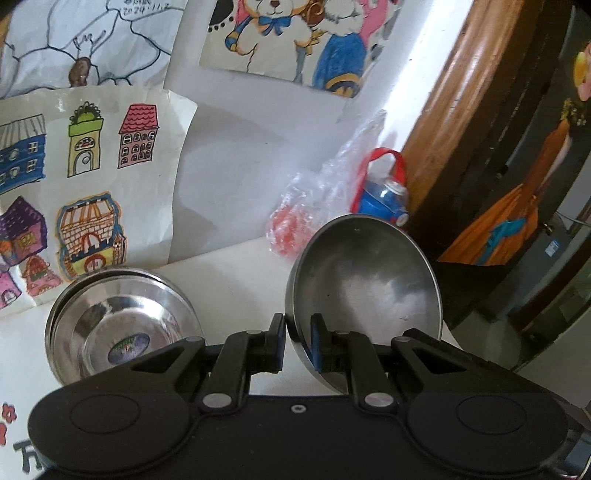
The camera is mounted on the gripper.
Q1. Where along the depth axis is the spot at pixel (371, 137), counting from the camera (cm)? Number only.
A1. 33.6

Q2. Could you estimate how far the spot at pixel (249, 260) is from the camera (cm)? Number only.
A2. 39.6

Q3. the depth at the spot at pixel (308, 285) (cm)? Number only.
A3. 17.3

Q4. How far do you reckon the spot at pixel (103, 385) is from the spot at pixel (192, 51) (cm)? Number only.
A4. 24.9

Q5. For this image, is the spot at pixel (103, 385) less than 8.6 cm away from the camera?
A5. Yep

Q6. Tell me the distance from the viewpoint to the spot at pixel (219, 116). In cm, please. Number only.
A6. 25.2

